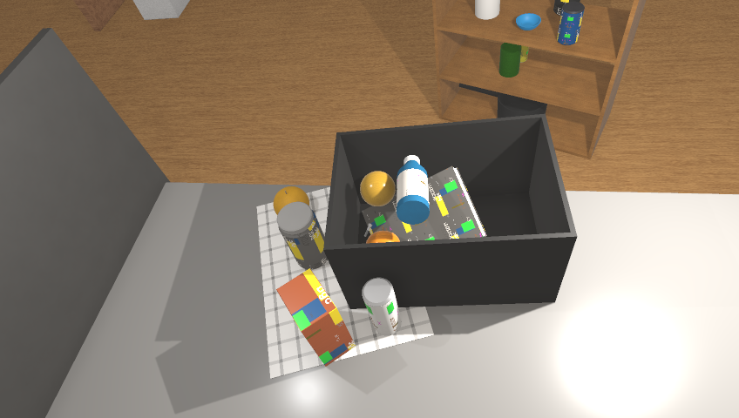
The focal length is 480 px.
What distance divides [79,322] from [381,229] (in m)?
0.639

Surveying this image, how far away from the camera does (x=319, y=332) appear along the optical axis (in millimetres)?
770

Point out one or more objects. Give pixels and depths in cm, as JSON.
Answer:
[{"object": "bottle", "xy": [412, 192], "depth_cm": 80.0}, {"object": "box", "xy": [316, 316], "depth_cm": 74.7}, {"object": "jar", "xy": [302, 234], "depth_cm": 89.2}, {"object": "can", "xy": [382, 306], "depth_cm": 78.1}]

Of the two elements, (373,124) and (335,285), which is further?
(373,124)

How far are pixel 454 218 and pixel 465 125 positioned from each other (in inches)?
6.68

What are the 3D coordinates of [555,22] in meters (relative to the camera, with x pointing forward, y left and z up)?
(1.673, -0.650, 0.653)

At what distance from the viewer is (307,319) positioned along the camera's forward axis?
2.452 feet

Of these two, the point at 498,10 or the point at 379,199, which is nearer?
the point at 379,199

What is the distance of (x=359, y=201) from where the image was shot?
1065mm

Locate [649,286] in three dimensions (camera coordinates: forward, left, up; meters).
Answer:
(0.861, -0.504, -0.140)

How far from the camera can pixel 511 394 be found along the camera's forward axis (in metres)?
0.791

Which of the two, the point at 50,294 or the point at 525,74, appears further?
the point at 525,74

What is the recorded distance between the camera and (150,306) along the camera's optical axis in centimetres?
100.7

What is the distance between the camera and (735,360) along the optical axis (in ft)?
2.518

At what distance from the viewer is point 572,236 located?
69.8 cm

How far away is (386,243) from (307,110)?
5.572 ft

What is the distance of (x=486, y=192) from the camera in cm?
102.2

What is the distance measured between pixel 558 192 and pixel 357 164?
388 mm
